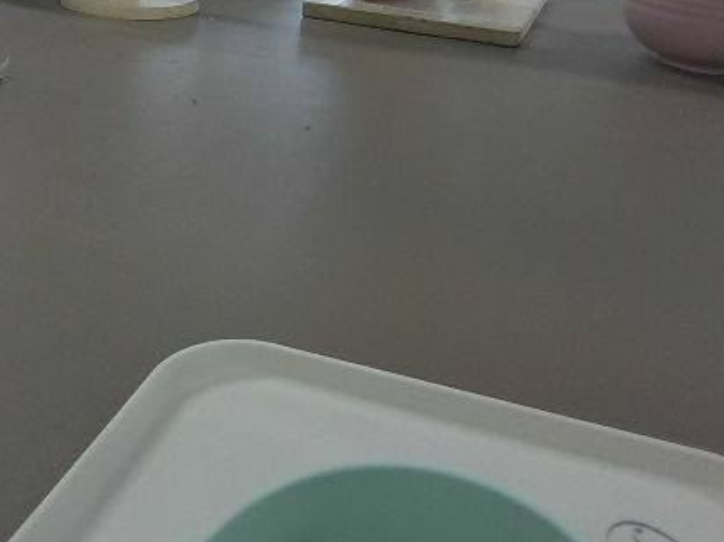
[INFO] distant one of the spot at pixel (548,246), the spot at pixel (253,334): The spot at pixel (548,246)
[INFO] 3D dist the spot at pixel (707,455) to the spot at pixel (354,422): 11.5 cm
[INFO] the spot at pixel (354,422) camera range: 29.5 cm
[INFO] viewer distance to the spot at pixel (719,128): 66.6 cm
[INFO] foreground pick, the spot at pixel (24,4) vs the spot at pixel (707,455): The spot at pixel (707,455)
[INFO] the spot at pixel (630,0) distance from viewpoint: 82.4 cm
